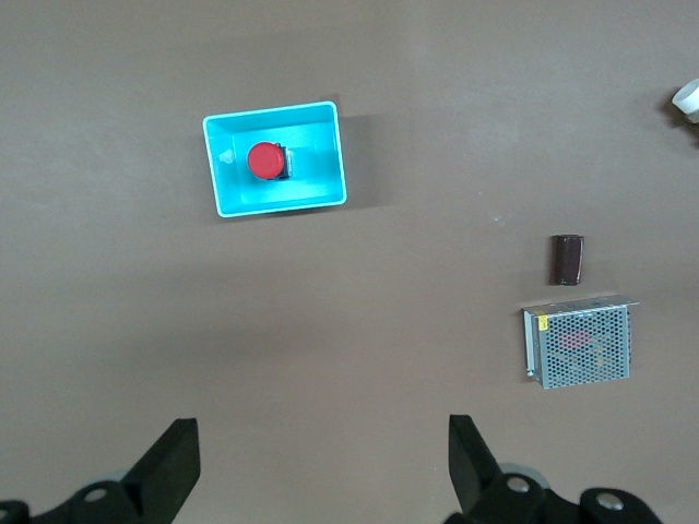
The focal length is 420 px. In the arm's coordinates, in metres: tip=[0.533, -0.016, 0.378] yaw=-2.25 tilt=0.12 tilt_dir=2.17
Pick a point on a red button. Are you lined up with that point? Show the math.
Red button: pixel (265, 157)
Spot straight below the gripper: (354, 255)
Gap right in the image ≈ -0.090 m
Gap up in the image ≈ 0.119 m
Image right, in the arm's axes = (cos(yaw), sin(yaw)) = (cos(-2.25), sin(-2.25)) = (-0.628, -0.778)
Image up, in the arm's axes = (-sin(yaw), cos(yaw)) = (0.778, -0.628)
Move = gap right × image right + gap up × image up = -0.090 × (-0.628, -0.778) + 0.119 × (0.778, -0.628) = (0.149, -0.005) m
Goal = tip + move = (0.533, -0.016) + (0.149, -0.005) = (0.682, -0.021) m
Distance to move = √(0.149² + (-0.005)²) = 0.149 m
Lined up (within 0.02 m)? 0.149 ≥ 0.02, so no
